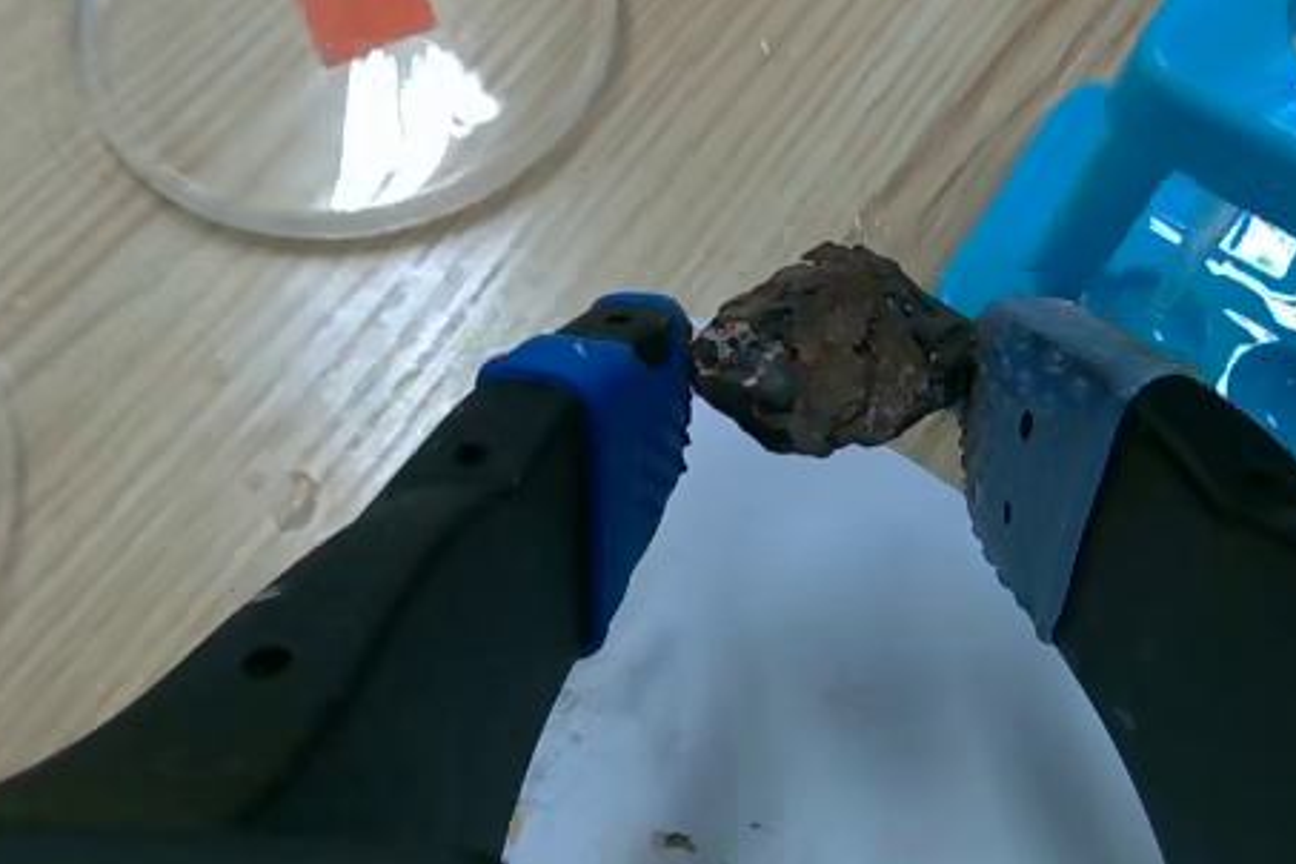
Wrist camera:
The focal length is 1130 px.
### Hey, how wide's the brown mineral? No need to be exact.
About 0.03 meters

